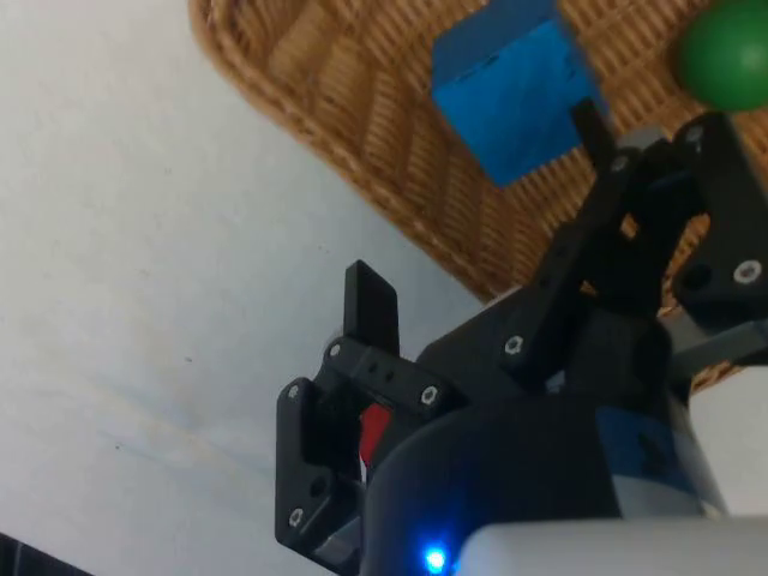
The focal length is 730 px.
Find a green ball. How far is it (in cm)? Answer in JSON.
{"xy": [724, 47], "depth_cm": 27.5}
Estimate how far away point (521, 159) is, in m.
0.284
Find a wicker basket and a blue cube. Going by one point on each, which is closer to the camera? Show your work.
Wicker basket: at (337, 69), depth: about 30.0 cm
Blue cube: at (510, 71), depth: about 26.1 cm
Depths: 26.1 < 30.0
Answer: blue cube
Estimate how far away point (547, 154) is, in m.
0.281
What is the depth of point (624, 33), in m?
0.305
